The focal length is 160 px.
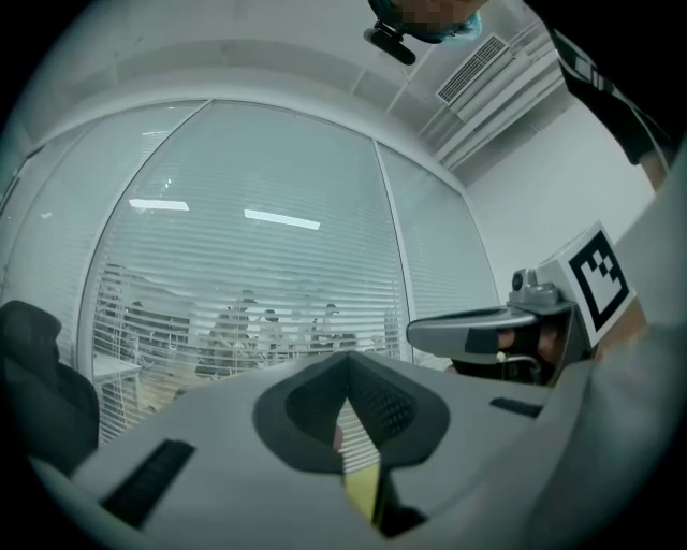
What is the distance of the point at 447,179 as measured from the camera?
1.271 meters

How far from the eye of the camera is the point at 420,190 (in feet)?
2.954

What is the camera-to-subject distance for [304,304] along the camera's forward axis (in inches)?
16.41

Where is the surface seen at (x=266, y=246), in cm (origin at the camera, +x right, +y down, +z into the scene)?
(-21.8, -7.5, 42.0)

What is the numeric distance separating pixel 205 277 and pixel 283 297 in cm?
20.8

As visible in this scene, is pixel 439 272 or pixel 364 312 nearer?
pixel 364 312

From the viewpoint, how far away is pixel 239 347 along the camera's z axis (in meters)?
0.321

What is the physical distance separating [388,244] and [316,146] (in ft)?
1.887

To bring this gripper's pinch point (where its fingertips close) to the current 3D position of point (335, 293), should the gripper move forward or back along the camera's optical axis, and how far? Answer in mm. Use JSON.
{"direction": "forward", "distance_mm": 352}

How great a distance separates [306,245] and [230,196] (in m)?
0.294

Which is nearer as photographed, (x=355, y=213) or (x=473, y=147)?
(x=355, y=213)

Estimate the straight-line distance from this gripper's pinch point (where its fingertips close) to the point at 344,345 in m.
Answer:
0.346

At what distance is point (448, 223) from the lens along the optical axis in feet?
3.031

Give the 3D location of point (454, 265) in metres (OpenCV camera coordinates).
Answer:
(0.600, -0.042, 0.794)

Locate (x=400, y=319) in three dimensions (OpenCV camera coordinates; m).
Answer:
(0.188, 0.157, 0.525)

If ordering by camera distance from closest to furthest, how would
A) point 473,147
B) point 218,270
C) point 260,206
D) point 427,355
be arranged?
point 218,270, point 260,206, point 427,355, point 473,147

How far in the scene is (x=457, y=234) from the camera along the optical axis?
3.112ft

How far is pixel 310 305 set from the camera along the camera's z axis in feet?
1.389

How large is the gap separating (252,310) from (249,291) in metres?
0.049

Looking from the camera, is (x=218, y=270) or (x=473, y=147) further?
(x=473, y=147)

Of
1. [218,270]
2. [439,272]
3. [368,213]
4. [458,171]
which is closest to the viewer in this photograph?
[218,270]

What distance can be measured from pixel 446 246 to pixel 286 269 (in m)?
0.830

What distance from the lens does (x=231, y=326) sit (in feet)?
1.072

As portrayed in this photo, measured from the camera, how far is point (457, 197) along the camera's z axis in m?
1.248

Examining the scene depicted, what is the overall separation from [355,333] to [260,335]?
25.6 centimetres

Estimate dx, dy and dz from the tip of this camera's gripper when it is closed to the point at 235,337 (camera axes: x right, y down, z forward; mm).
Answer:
(-266, 98, 214)

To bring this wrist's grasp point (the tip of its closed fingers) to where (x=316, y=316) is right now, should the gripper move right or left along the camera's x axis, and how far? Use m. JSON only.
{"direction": "left", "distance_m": 0.087}
